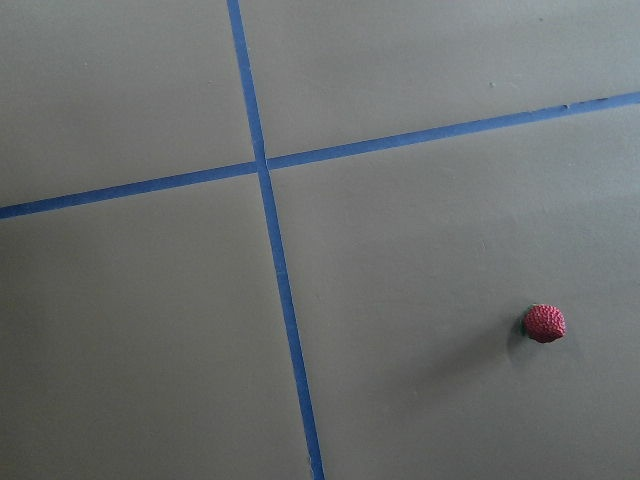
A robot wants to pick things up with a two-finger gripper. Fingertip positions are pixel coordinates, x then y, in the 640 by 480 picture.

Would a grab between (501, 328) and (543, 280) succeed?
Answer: No

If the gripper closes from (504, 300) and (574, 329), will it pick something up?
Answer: Yes

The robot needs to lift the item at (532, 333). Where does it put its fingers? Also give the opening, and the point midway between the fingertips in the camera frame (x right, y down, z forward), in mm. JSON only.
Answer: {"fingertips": [[508, 306], [565, 334]], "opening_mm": 53, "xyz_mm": [178, 64, 382]}

